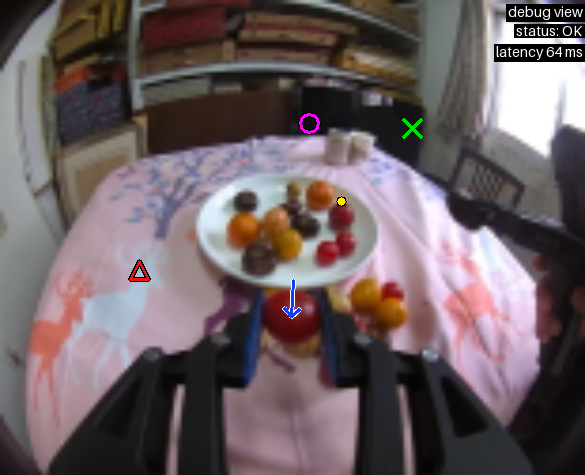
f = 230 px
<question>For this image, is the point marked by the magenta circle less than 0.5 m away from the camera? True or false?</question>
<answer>false</answer>
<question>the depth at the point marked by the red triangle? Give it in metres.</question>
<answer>0.254 m</answer>
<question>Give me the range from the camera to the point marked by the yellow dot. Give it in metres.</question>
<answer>0.375 m</answer>
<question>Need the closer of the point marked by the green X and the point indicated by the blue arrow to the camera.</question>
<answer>the point indicated by the blue arrow</answer>
